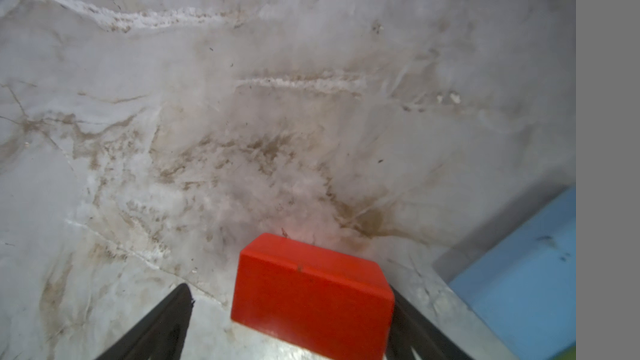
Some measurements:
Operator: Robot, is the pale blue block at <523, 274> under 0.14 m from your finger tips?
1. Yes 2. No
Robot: 1. Yes
